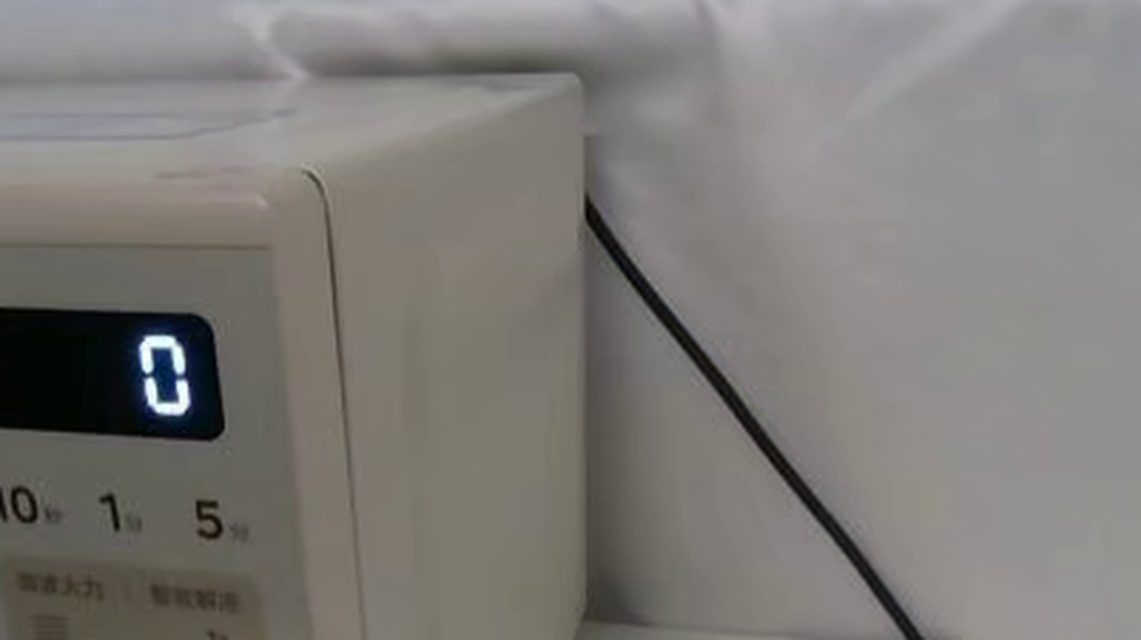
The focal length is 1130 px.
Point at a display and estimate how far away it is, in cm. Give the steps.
Position in the image: (46, 371)
Opposite edges: (88, 433), (93, 310)
Apparent size = √((93 − 88)² + (433 − 310)²) = 123 px
Actual size ≈ 2.4 cm
Depth = focal length × actual size ÷ apparent size = 1130 × 2.4 ÷ 123 = 22.0 cm
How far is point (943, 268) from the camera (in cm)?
44.5
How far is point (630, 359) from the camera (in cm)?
49.5
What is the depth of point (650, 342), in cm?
48.9
